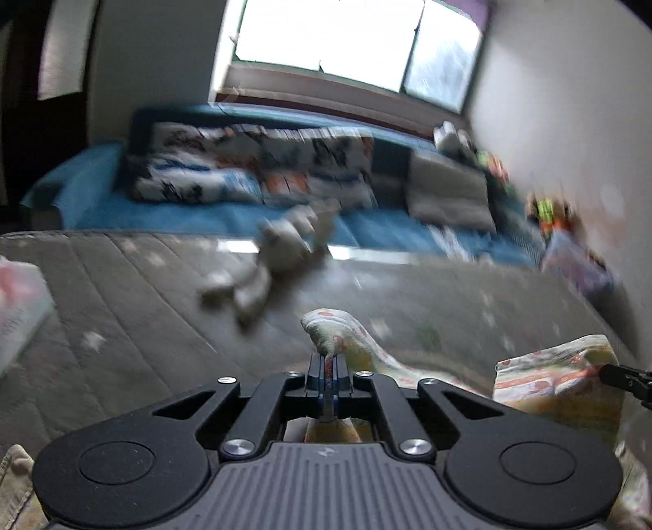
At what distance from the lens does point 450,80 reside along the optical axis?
2123 mm

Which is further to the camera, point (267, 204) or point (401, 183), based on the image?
point (401, 183)

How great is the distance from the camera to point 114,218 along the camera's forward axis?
3.119 ft

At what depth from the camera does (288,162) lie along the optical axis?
141.2cm

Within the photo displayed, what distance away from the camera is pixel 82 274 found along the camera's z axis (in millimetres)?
266

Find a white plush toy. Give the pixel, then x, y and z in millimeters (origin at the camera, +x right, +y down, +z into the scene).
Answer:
(265, 265), at (-68, -23, 322)

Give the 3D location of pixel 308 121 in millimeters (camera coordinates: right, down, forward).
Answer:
(-105, -885, 1451)

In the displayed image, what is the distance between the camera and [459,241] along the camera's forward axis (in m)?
1.446

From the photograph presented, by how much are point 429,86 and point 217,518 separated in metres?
2.921

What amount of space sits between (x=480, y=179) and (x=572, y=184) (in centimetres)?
65.1

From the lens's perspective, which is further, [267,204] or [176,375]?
[267,204]

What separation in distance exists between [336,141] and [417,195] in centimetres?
56.6

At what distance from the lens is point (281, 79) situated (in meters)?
1.783

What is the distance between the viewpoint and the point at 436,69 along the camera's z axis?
204.6cm

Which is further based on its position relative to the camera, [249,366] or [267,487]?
[249,366]

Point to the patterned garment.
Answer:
(558, 387)

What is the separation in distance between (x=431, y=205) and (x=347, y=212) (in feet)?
1.795

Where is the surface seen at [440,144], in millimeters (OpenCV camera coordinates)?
(733, -934, 1736)

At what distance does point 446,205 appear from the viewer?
163.5 cm
